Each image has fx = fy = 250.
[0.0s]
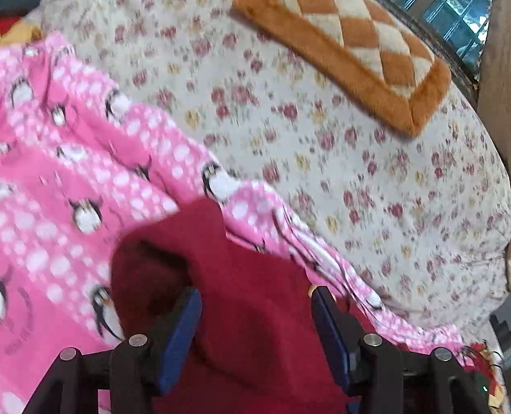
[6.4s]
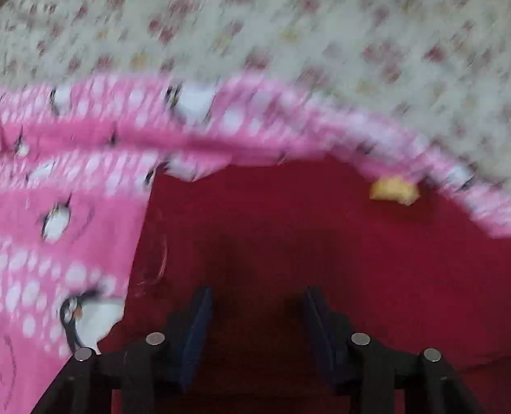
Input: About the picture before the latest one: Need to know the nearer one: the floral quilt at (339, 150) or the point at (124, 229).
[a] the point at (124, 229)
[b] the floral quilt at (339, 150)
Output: [a]
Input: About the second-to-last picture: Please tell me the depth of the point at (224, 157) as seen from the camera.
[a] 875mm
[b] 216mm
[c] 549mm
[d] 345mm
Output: [d]
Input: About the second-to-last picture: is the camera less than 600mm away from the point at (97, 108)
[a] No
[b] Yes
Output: [b]
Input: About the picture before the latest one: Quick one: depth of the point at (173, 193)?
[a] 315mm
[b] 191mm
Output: [a]
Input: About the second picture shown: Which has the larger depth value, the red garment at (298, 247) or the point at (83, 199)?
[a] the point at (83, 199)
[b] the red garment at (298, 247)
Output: [a]
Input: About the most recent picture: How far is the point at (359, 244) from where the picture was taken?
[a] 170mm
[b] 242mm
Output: [a]
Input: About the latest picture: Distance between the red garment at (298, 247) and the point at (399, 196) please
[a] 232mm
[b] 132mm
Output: [b]
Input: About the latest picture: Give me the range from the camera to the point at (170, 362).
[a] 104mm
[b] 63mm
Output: [b]
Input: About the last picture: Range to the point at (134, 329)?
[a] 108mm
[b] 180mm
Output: [a]
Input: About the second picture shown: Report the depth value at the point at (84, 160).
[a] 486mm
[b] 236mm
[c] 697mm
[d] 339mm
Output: [b]
